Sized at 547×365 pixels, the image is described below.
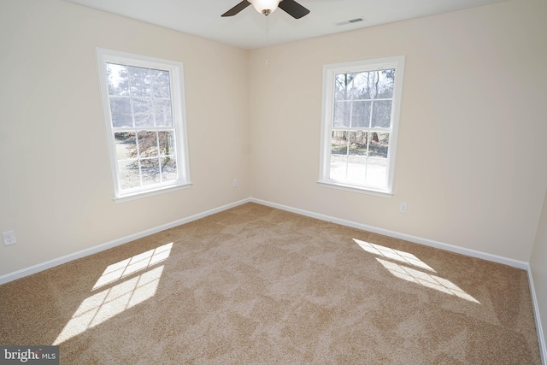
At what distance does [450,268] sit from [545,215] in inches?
35.2

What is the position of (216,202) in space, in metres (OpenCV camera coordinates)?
(-0.90, 0.31, 4.41)

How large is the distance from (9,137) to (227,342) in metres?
2.51

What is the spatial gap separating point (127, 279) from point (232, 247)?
3.63 feet

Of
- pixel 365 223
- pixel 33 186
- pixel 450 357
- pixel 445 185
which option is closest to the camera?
pixel 450 357

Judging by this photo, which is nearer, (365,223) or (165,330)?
(165,330)

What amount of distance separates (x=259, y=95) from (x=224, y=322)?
344 cm

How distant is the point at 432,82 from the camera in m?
2.97

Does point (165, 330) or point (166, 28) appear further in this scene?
point (166, 28)

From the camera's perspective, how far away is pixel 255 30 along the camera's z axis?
3.38 m

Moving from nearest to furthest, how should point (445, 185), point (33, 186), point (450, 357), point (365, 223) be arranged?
point (450, 357), point (33, 186), point (445, 185), point (365, 223)

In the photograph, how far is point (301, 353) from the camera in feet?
5.85

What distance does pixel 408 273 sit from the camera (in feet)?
8.87

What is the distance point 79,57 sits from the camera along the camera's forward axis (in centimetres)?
270

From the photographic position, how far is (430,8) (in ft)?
8.84

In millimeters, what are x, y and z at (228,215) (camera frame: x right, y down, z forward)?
(-692, 514, 4285)

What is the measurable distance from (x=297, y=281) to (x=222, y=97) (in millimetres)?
2906

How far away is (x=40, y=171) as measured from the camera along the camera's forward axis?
102 inches

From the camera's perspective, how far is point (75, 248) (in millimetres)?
2920

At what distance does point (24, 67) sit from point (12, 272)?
184 cm

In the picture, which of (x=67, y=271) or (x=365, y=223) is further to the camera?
(x=365, y=223)

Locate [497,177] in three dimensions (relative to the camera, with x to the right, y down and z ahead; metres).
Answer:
(2.24, -0.05, 2.78)

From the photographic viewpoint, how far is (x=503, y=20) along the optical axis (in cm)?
254
